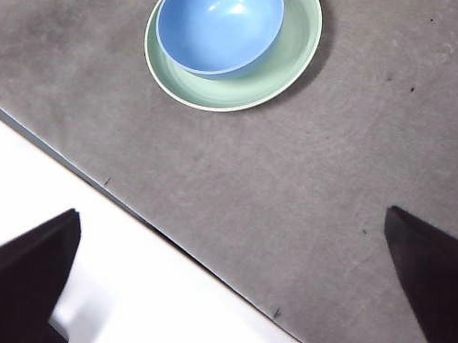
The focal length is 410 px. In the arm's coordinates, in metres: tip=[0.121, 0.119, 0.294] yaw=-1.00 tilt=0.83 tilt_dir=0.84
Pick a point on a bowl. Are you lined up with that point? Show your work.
Bowl: pixel (220, 17)
Spot straight below the gripper: (316, 281)
Error right in the picture: about -0.086 m
Error up in the picture: about 0.281 m
Picture right, in the arm's axes = (cos(yaw), sin(yaw)) = (cos(-1.00), sin(-1.00)) = (0.540, -0.841)
Picture up, in the arm's axes = (-sin(yaw), cos(yaw)) = (0.841, 0.540)
Move = error right * picture right + error up * picture up = -0.086 * (0.540, -0.841) + 0.281 * (0.841, 0.540) = (0.190, 0.224) m
New position = tip + move = (0.121, 0.119) + (0.190, 0.224) = (0.311, 0.343) m
Length of the move = sqrt(0.190^2 + 0.224^2) = 0.294 m
Lined up (within 0.02 m)? 0.294 >= 0.02, so no
